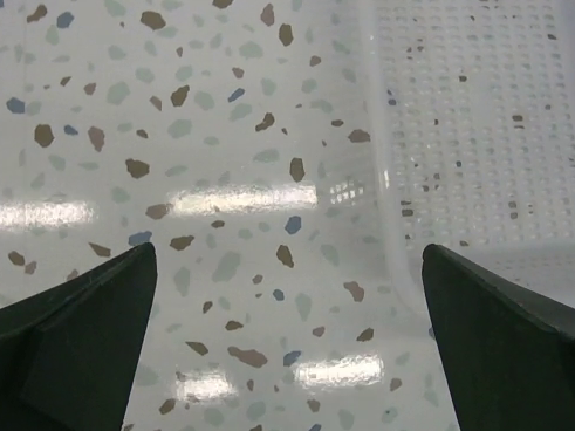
[request] Camera-to-spot at pixel [361, 116] range (cm)?
[reply] 39.0
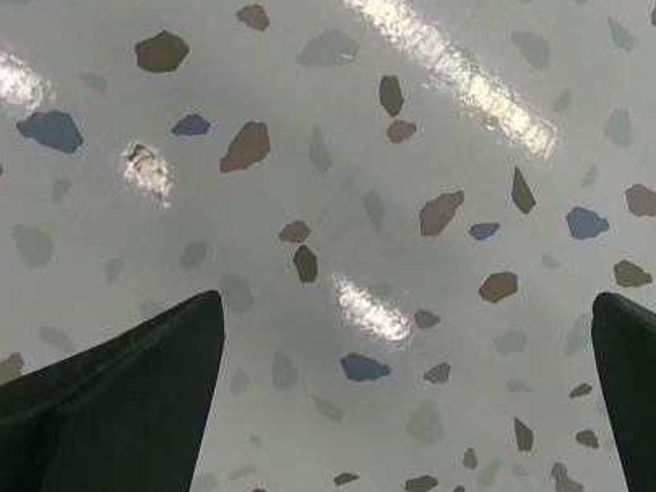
[request] Camera-to-spot at pixel [257, 244] range (cm)?
[reply] 22.9
